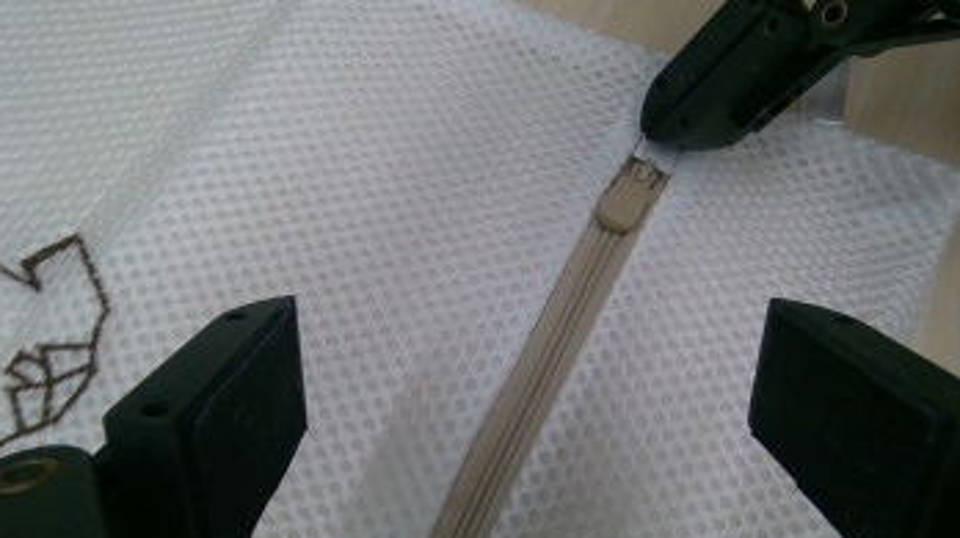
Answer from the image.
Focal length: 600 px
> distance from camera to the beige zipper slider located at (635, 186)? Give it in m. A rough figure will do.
0.16 m
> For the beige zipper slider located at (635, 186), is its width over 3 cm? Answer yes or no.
no
